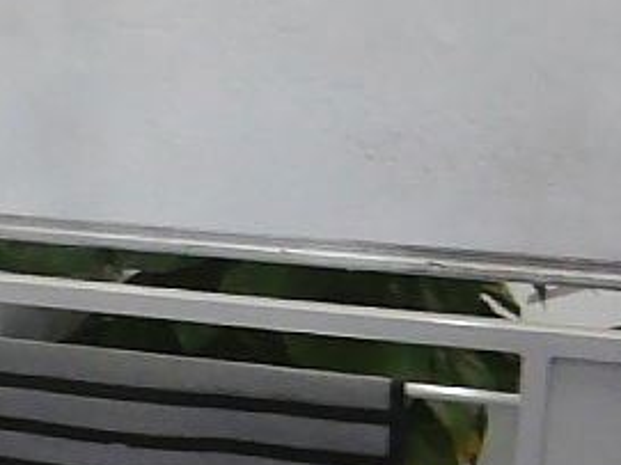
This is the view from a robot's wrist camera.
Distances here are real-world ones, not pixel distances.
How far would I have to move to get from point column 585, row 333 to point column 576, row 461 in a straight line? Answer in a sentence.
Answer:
From point column 585, row 333 to point column 576, row 461 it is 10.0 cm.
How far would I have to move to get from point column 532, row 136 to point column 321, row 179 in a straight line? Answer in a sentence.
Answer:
From point column 532, row 136 to point column 321, row 179 it is 14.9 cm.
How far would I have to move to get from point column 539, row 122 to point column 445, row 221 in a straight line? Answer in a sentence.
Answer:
From point column 539, row 122 to point column 445, row 221 it is 9.3 cm.
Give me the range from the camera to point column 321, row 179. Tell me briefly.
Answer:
The depth of point column 321, row 179 is 82.3 cm.
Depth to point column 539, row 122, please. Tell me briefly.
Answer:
Point column 539, row 122 sits 78.8 cm from the camera.
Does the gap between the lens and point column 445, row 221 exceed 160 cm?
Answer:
No.
